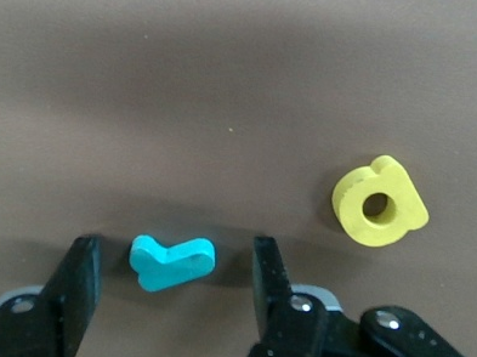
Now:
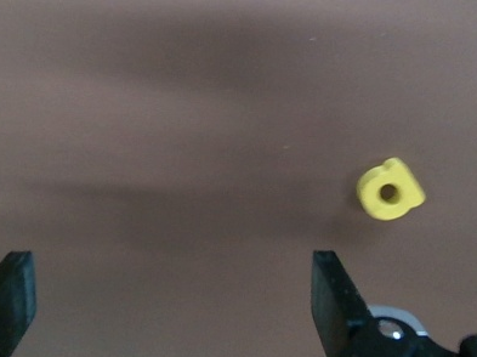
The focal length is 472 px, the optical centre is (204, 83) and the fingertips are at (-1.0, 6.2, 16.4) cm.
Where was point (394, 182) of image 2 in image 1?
[385, 190]
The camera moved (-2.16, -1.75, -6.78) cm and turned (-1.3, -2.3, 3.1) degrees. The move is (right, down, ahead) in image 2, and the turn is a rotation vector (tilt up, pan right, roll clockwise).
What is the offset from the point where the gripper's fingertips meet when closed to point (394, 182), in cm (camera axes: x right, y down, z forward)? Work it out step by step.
In image 1: (385, 190)
Lens distortion: small
With the camera's turn undone = (385, 190) rotated by (1.3, 2.3, -3.1) degrees = (412, 170)
Parallax in x = 412 - 394 = 18 px
Pixels from centre = 412 - 204 = 208 px
Depth = (focal length · move right - pixels from centre · move ahead) / parallax = (472 · (-2.16) - 208 · (-6.78)) / 18 = (-1019.52 - (-1410.24)) / 18 = 390.72 / 18 = 21.7 cm
Right of the camera = (x - centre x) · depth / focal length = (394 - 204) · 21.7 / 472 = 8.7 cm
Down from the camera = (y - centre y) · depth / focal length = (182 - 83) · 21.7 / 472 = 4.6 cm
From the fingertips = (right, down, depth) - fingertips = (8.7, 4.6, 21.7) - (-1.0, 6.2, 16.4) = (9.7, -1.6, 5.3) cm
Between the fingers? no
